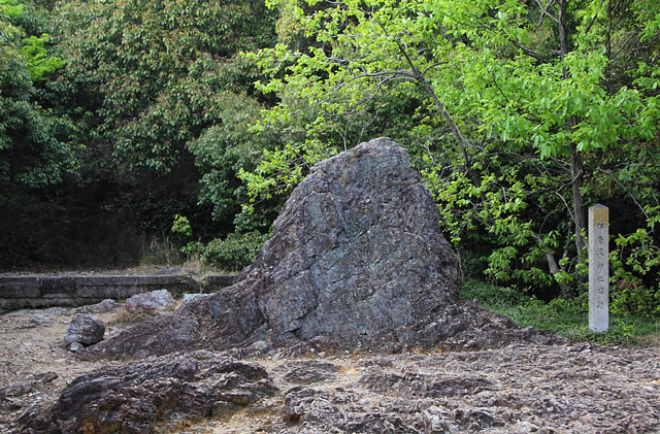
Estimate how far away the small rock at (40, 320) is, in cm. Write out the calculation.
Edges: (31, 321), (50, 320)
True size ≈ 27.5 cm
Size in the image = √((50 − 31)² + (321 − 320)²) = 19 px
Focal length ≈ 610 px
Depth = focal length × true size / size in the image = 610 × 27.5 / 19 = 882.9 cm
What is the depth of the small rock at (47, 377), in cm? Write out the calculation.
Edges: (33, 379), (58, 375)
True size ≈ 21.8 cm
Size in the image = √((58 − 33)² + (379 − 375)²) = 25 px
Depth = focal length × true size / size in the image = 610 × 21.8 / 25 = 531.9 cm
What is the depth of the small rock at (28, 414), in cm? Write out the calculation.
Edges: (18, 423), (39, 404)
True size ≈ 19.7 cm
Size in the image = √((39 − 18)² + (423 − 404)²) = 28 px
Depth = focal length × true size / size in the image = 610 × 19.7 / 28 = 429.2 cm
